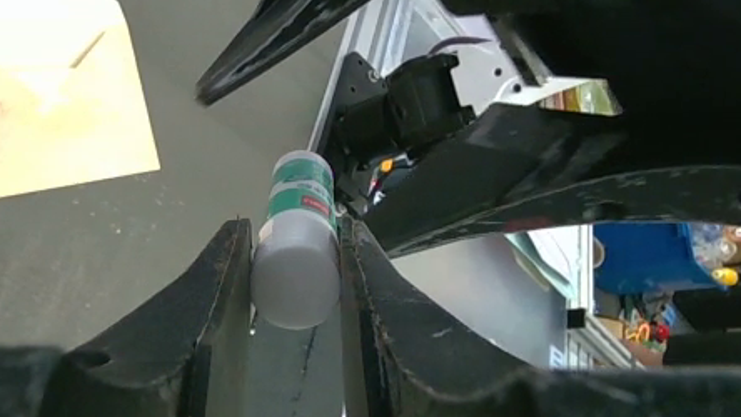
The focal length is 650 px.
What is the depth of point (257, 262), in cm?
13.5
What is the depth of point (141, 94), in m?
0.490
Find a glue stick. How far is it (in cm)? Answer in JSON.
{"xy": [294, 259], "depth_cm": 13.5}
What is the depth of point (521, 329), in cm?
80.1
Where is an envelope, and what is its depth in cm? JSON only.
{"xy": [17, 50], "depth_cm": 42.8}
